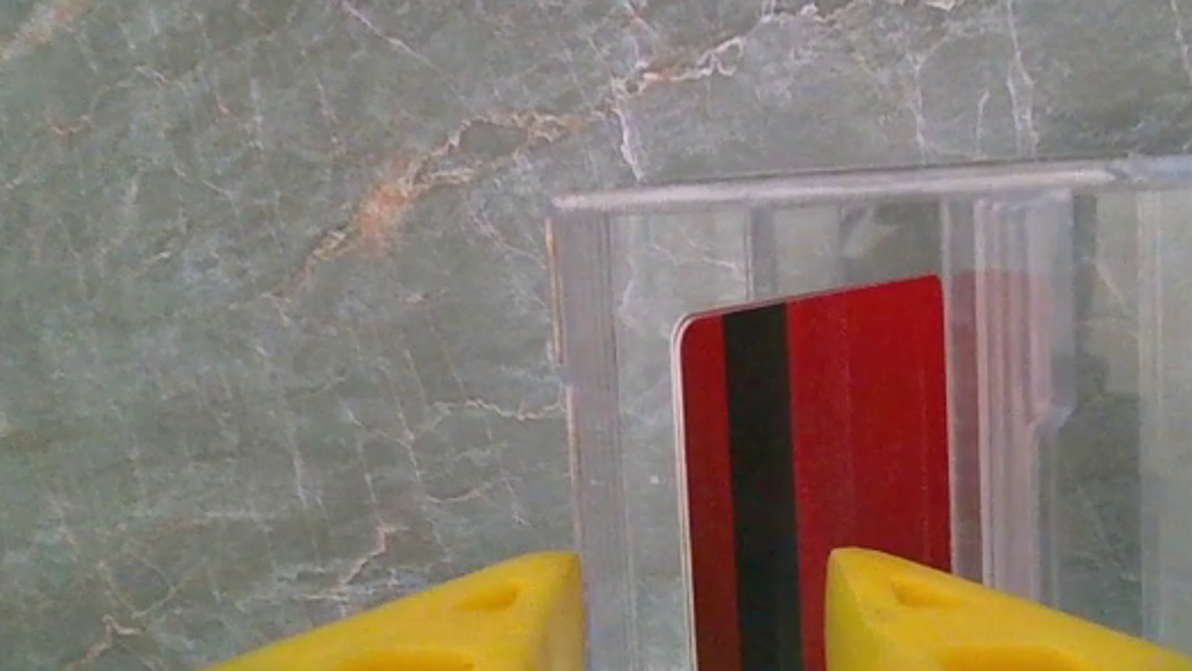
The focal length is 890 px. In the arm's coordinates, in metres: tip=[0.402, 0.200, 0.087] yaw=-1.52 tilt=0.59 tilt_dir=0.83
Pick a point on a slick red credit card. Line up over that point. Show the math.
Slick red credit card: pixel (874, 403)
Where the gripper would land: (714, 581)
Offset right in the picture: about 0.011 m
Offset up in the picture: about 0.015 m
Picture right, in the arm's axes = (cos(yaw), sin(yaw)) = (cos(-1.52), sin(-1.52)) = (0.051, -0.999)
Picture up, in the arm's axes = (-sin(yaw), cos(yaw)) = (0.999, 0.051)
Move = offset right * picture right + offset up * picture up = 0.011 * (0.051, -0.999) + 0.015 * (0.999, 0.051) = (0.016, -0.010) m
Goal = tip + move = (0.402, 0.200) + (0.016, -0.010) = (0.418, 0.190) m
Length of the move = sqrt(0.016^2 + (-0.010)^2) = 0.019 m
Lined up before moving (within 0.02 m)? 0.019 < 0.02, so yes
